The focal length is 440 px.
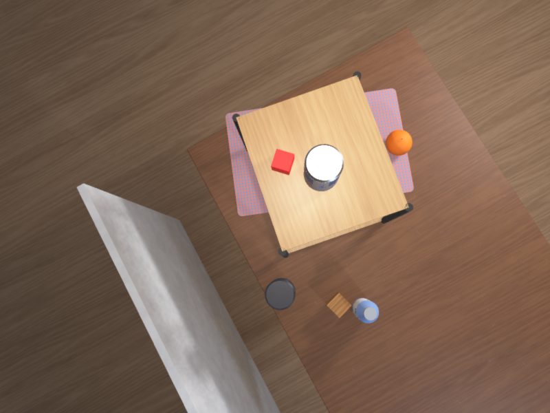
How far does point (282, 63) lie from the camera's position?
6.947 feet

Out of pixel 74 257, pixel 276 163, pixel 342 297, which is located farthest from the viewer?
pixel 74 257

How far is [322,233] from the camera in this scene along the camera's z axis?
92.4cm

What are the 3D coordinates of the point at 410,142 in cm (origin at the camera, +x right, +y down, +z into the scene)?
(35.5, -16.8, 116.0)

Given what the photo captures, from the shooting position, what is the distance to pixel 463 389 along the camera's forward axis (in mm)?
1125

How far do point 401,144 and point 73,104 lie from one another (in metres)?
1.669

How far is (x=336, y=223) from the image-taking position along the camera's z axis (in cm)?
92.5

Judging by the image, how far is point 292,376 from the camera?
192.9 cm

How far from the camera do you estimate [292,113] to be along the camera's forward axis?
961 millimetres

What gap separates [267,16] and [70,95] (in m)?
1.026

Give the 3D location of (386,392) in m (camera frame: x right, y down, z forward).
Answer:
(0.285, 0.473, 1.134)

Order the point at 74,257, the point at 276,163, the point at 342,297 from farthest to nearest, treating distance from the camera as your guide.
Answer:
the point at 74,257 → the point at 342,297 → the point at 276,163

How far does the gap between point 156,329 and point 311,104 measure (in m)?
0.642

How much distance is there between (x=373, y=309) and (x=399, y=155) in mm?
414

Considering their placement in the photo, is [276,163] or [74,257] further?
[74,257]

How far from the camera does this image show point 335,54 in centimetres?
211.0

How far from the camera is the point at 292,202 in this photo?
0.936m

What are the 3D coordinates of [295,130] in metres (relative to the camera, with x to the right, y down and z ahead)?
(0.044, -0.163, 0.956)

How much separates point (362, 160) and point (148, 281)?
2.162 feet

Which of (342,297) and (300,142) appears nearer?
(300,142)

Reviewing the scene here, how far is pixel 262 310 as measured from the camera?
1.972 meters

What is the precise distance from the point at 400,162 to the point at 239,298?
106.3 centimetres
